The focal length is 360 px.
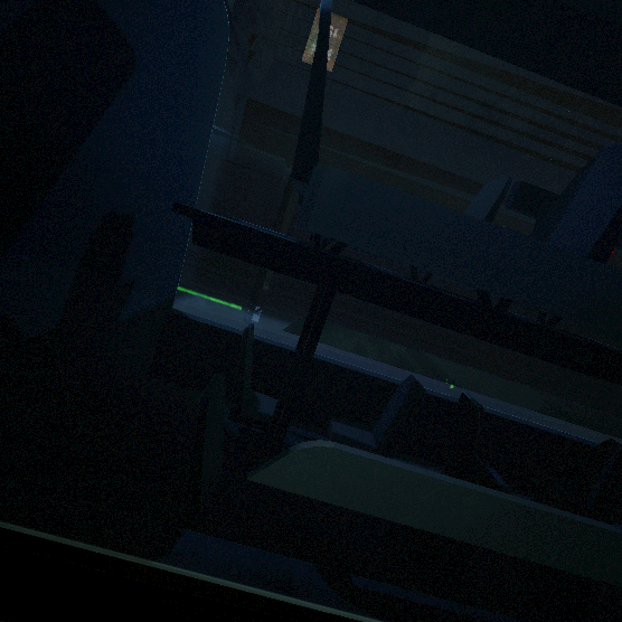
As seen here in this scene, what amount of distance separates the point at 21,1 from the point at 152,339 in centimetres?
282

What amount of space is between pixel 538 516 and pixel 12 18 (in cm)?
262

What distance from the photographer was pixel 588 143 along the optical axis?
34062 millimetres

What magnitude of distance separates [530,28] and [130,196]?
2.63 meters

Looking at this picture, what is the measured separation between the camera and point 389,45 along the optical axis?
84.4ft

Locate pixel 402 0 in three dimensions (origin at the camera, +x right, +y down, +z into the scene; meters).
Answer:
(0.58, -1.97, 2.20)

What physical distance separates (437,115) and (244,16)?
78.3ft

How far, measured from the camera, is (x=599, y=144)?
3323 cm

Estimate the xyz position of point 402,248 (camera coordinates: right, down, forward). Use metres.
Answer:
(0.33, -0.23, 1.28)

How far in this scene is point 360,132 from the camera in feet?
77.5

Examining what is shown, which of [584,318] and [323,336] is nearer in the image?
[584,318]

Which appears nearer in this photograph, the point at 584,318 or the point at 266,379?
the point at 584,318

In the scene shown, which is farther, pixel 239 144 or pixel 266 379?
pixel 239 144

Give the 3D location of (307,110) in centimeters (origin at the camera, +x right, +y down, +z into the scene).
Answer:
(-2, -82, 143)

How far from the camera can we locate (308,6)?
3122 cm

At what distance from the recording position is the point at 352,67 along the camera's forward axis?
33.5 m

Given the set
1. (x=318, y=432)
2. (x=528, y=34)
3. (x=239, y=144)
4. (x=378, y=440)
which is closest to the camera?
(x=528, y=34)

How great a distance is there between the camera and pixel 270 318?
797 centimetres

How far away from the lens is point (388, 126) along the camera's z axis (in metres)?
23.9

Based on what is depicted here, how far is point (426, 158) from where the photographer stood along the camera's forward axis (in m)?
24.2

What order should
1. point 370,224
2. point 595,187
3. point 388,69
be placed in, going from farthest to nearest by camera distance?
1. point 388,69
2. point 595,187
3. point 370,224

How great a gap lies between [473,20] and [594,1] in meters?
0.61

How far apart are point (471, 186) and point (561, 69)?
81.9 ft
